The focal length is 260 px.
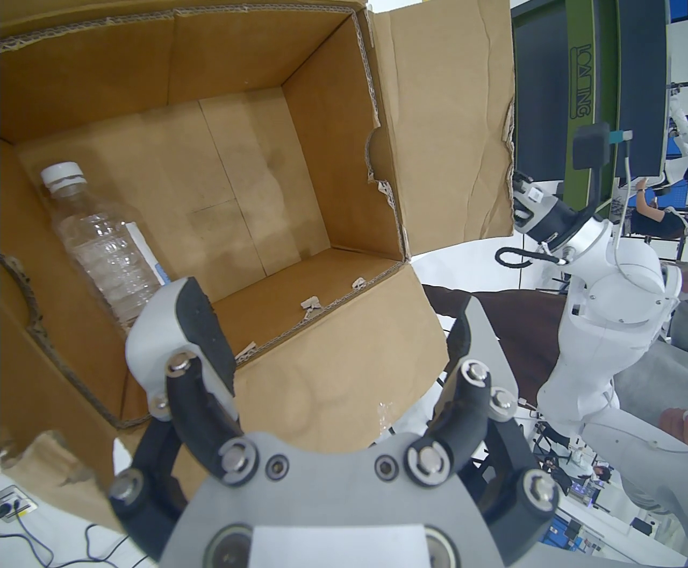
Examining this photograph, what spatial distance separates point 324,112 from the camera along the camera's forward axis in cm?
28.2

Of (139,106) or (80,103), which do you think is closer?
(80,103)

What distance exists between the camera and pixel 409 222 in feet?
0.914

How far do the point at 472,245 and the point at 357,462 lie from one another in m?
2.076

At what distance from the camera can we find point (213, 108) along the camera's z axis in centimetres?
28.4

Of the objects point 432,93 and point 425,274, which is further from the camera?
point 425,274

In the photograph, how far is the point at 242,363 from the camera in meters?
0.207

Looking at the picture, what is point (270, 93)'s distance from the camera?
313mm

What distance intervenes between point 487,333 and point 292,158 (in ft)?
1.096

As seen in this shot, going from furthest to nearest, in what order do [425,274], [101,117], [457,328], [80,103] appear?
1. [425,274]
2. [101,117]
3. [80,103]
4. [457,328]

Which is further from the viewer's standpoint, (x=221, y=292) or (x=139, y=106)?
(x=221, y=292)

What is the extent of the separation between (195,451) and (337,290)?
20.9cm

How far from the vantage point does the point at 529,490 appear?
0.056 meters

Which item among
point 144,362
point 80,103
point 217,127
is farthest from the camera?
point 217,127

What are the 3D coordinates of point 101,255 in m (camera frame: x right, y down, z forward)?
(-0.208, -0.028, 0.220)

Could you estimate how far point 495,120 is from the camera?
234 millimetres

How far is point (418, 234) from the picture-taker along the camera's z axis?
285 mm

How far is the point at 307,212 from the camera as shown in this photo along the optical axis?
378 millimetres

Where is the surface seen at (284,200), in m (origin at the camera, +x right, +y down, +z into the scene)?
(-0.068, -0.118, 0.355)

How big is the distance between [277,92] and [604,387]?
649mm

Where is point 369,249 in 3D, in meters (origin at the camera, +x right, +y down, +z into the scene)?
(0.046, -0.048, 0.333)

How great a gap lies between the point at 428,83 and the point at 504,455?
0.924 feet

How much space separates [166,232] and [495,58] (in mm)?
372
